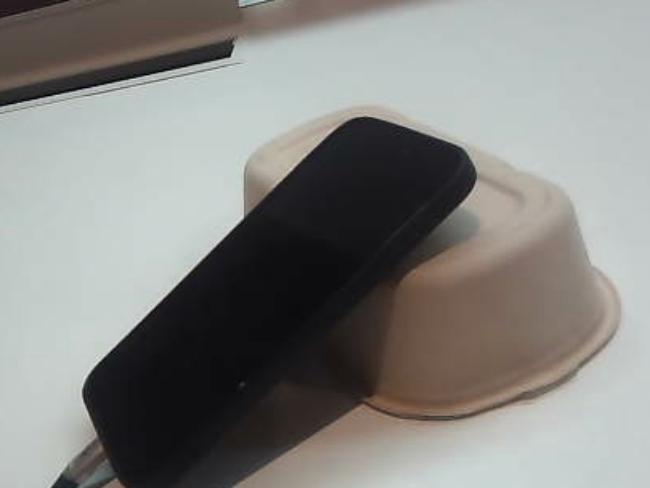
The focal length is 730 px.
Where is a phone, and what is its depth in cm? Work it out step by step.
Location: (225, 379)
Edge pixels: (125, 486), (461, 150)
Size in the image = sqrt((461 - 125)^2 + (486 - 150)^2) = 475 px
Actual size ≈ 16.4 cm
Depth = focal length * actual size / size in the image = 730 * 16.4 / 475 = 25.2 cm
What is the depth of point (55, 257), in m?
0.433
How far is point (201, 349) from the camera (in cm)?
26.4
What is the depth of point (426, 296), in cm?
25.0
